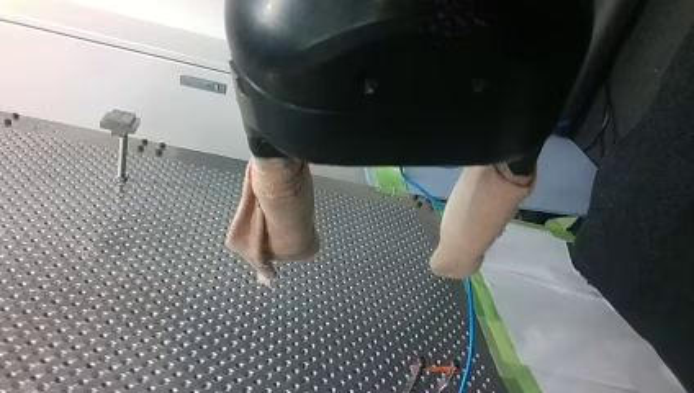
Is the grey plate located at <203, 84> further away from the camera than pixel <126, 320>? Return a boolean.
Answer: true
